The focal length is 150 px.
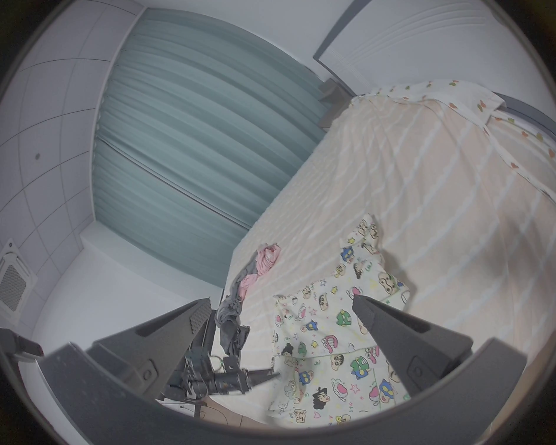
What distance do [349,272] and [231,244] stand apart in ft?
6.155

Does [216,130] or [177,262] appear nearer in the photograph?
[216,130]

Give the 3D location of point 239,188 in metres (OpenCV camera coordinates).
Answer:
(-0.420, -0.372, 1.607)

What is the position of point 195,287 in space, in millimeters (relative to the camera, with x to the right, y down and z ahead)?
(-1475, 1152, 2380)

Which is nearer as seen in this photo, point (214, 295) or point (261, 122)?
point (261, 122)

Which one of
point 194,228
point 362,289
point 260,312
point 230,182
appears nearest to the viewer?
point 362,289

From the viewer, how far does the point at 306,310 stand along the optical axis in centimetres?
45.1

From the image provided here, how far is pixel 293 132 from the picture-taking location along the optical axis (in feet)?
4.299

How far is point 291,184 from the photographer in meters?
1.207

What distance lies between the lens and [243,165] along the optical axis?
1470mm

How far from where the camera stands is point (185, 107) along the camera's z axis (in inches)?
43.12

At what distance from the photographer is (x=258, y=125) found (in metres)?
1.263

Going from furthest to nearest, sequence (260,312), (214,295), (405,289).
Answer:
(214,295) > (260,312) > (405,289)

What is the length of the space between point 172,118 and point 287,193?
54.12 inches

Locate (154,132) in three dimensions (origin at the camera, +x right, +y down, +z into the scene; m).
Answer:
(-1.304, -0.948, 1.178)

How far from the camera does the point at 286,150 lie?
1.404 m

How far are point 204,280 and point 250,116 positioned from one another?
8.837 feet

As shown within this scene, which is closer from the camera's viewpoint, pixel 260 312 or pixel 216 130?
pixel 260 312

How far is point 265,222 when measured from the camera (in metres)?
1.299

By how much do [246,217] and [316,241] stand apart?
4.421 feet

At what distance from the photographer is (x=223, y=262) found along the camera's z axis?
227.0cm

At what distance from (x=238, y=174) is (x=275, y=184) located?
1.345 feet

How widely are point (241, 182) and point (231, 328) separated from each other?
1.324 meters
